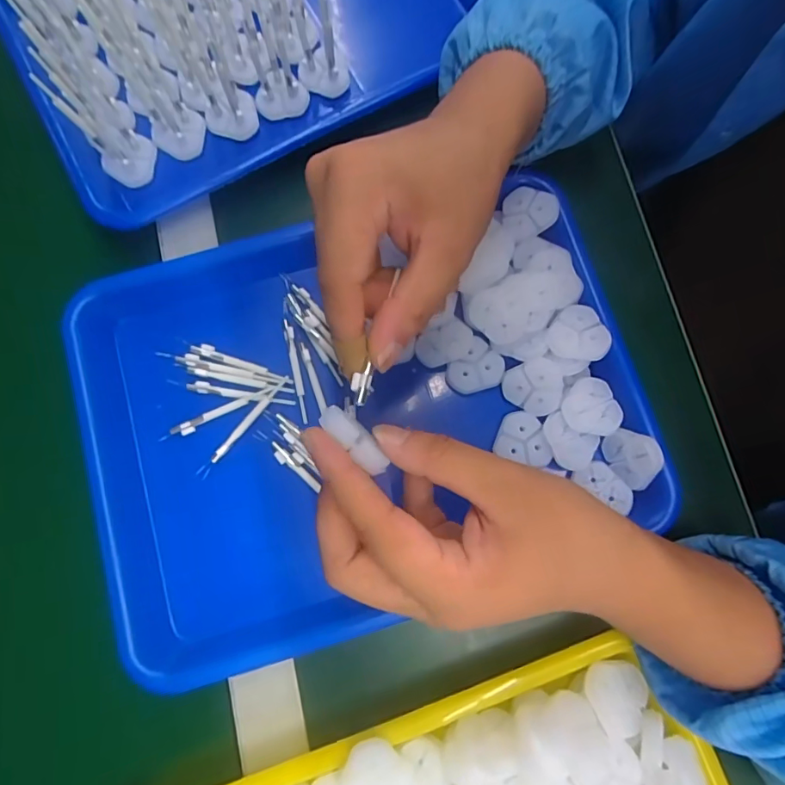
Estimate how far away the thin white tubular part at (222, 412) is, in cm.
31.5
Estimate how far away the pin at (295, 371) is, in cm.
32.1
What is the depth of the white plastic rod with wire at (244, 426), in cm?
31.2
